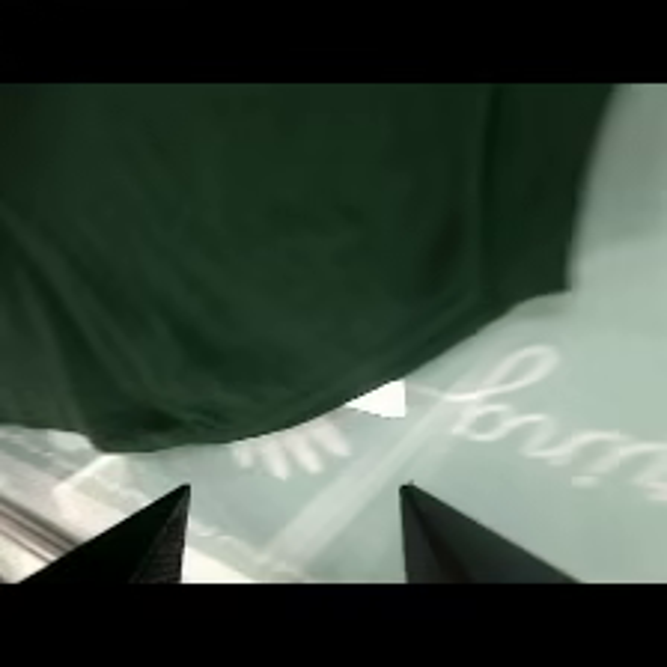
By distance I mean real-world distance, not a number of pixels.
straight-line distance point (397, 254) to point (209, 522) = 0.210 m.
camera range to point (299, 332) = 0.245 m.
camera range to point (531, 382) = 0.194 m.
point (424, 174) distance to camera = 0.184 m.
